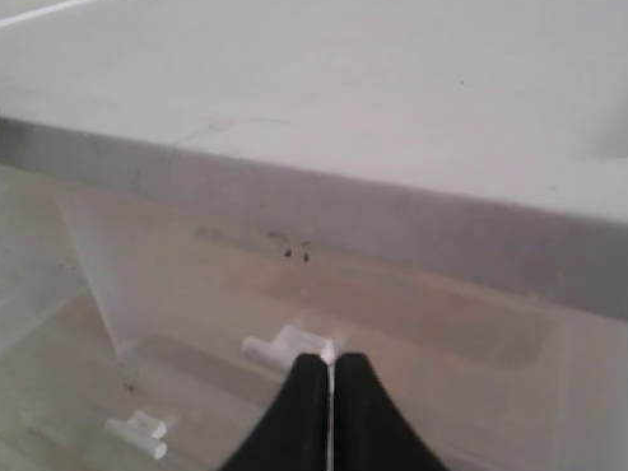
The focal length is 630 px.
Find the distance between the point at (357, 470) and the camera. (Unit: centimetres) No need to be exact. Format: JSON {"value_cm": 8}
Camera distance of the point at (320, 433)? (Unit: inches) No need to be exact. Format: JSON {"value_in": 4}
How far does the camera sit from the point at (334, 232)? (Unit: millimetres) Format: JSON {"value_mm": 126}
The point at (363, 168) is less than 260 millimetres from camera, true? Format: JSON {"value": true}
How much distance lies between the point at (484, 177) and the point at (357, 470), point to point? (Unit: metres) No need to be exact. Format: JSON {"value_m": 0.06}
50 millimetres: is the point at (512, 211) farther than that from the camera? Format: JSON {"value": true}
